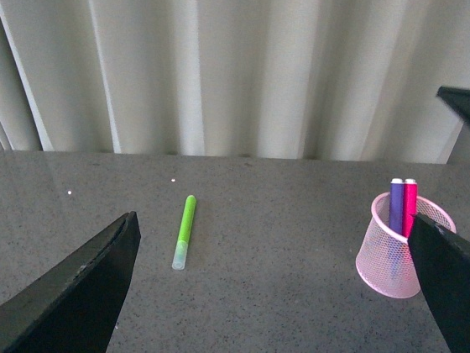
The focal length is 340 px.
- Move the jaws to point at the lime green marker: how far each way?
A) left 8.6 cm / down 25.6 cm
B) right 8.6 cm / down 25.6 cm
C) left 8.6 cm / up 25.6 cm
D) right 8.6 cm / up 25.6 cm
- A) left 8.6 cm / down 25.6 cm
- In order to align with the pink pen, should the arm translate left or right?
A) left
B) right
- B) right
- What forward advance puts the fingertips level with the lime green marker?
A) 23.0 cm
B) 11.2 cm
- A) 23.0 cm
